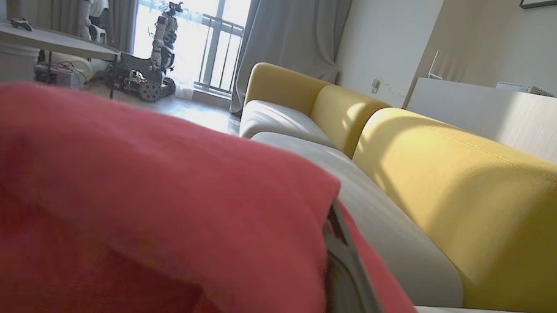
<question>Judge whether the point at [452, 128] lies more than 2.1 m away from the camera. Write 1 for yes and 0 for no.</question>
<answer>0</answer>
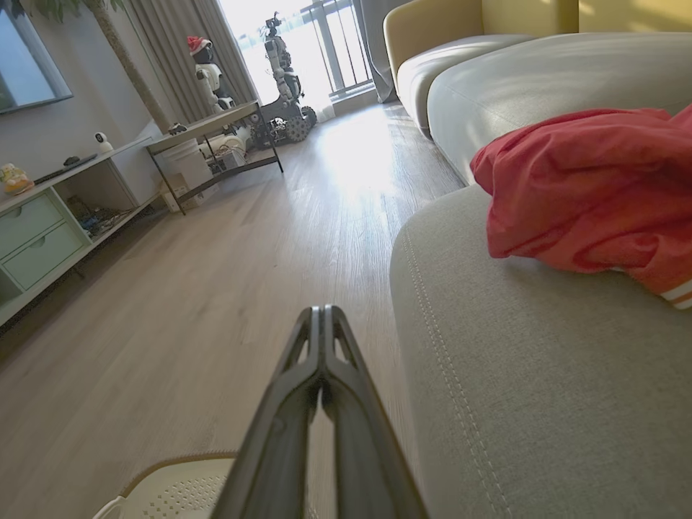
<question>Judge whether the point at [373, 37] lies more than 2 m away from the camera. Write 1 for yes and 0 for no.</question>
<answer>1</answer>
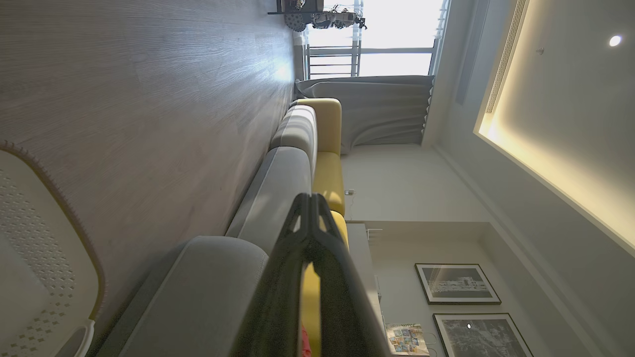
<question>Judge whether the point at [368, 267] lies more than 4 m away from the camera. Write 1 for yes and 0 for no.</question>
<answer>0</answer>
